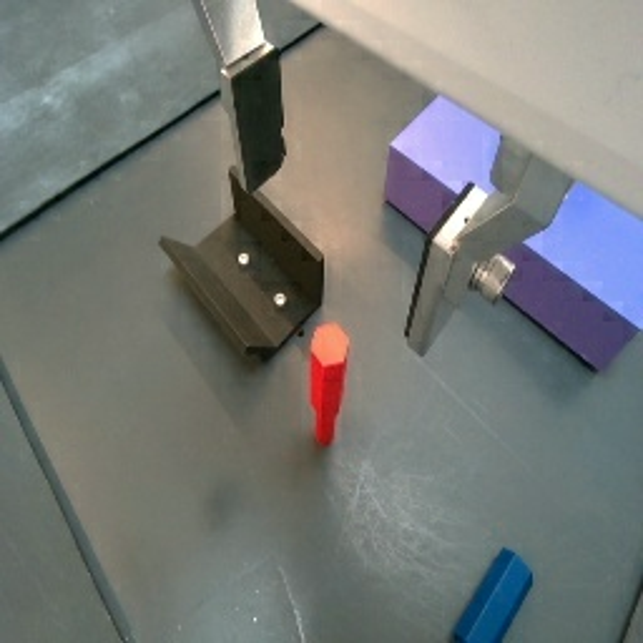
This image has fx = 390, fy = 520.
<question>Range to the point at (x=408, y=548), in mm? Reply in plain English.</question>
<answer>Along the camera's viewing axis, the point at (x=408, y=548) is 269 mm out.</answer>
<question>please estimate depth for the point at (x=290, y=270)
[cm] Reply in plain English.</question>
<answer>The point at (x=290, y=270) sits 35.8 cm from the camera.</answer>
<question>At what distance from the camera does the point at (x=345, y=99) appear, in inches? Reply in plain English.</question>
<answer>The point at (x=345, y=99) has a depth from the camera of 19.4 in.</answer>
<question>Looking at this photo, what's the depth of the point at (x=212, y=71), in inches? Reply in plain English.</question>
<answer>Along the camera's viewing axis, the point at (x=212, y=71) is 19.1 in out.</answer>
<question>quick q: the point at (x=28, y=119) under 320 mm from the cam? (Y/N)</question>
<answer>N</answer>
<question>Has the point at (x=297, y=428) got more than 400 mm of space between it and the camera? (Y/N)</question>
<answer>N</answer>
